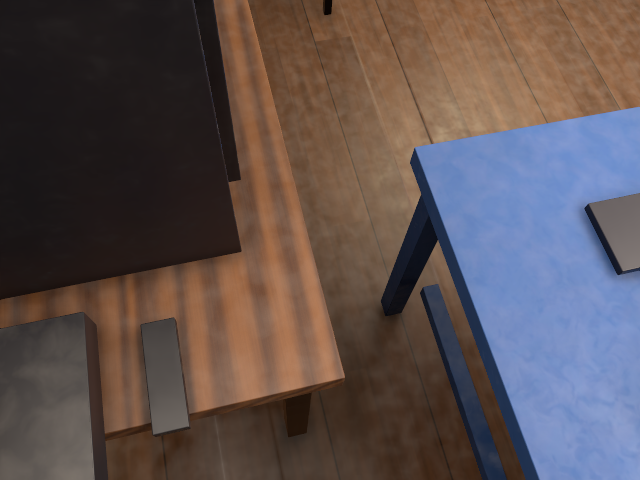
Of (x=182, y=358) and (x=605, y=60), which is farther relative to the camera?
(x=605, y=60)

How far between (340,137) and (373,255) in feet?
1.450

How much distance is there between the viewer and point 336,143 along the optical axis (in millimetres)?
1923

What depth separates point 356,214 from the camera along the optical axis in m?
1.806

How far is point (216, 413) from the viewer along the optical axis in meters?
0.845

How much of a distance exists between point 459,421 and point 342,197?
2.444ft

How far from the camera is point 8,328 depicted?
791 millimetres

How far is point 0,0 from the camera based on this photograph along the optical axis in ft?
1.441

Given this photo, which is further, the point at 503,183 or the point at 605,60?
the point at 605,60

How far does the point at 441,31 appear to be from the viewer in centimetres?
216.7

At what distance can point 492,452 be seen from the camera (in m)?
1.240

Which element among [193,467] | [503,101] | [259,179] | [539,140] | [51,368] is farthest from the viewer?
[503,101]

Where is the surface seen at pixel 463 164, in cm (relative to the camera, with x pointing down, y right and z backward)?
(-13.5, 25.7, -103.6)

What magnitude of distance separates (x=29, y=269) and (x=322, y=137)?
1.255 m

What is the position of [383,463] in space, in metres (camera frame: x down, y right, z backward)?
(0.573, 0.163, -1.486)

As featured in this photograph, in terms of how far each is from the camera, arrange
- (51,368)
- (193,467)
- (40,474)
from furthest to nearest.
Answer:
(193,467) → (51,368) → (40,474)

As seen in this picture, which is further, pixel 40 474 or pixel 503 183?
pixel 503 183

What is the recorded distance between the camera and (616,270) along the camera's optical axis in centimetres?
94.9

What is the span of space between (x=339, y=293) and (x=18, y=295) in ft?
3.167

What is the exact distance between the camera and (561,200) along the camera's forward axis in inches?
39.78

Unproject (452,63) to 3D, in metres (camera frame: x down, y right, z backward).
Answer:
(-0.639, 0.480, -2.099)

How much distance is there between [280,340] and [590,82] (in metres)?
1.754

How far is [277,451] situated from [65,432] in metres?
0.839
